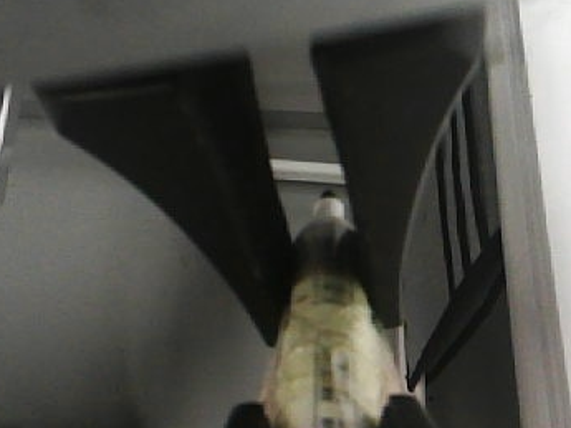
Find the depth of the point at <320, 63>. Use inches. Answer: 4.2 inches
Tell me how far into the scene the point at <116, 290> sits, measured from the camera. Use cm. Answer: 124.9 centimeters
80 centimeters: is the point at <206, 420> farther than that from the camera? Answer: yes
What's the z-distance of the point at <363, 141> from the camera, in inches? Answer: 4.6 inches
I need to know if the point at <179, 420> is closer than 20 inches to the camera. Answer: no
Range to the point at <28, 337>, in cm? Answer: 120.8 centimeters
